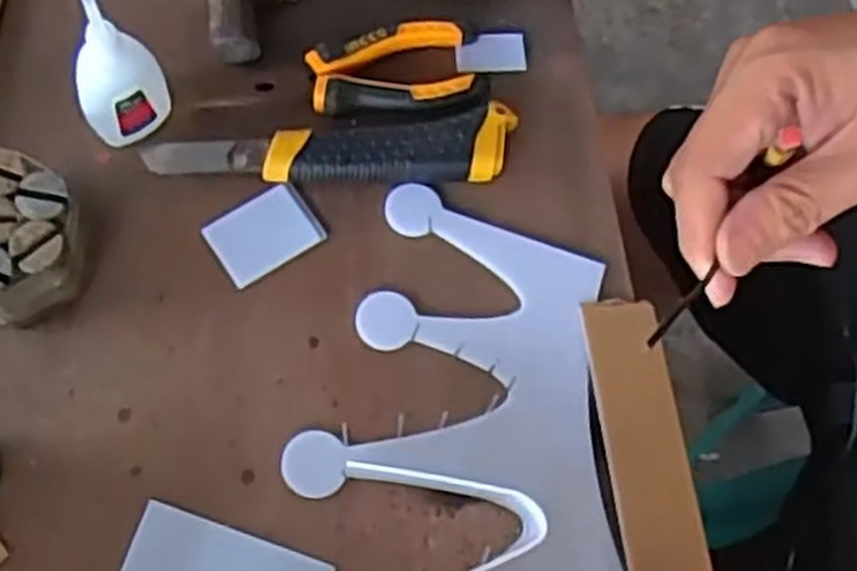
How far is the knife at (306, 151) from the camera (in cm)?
50.7
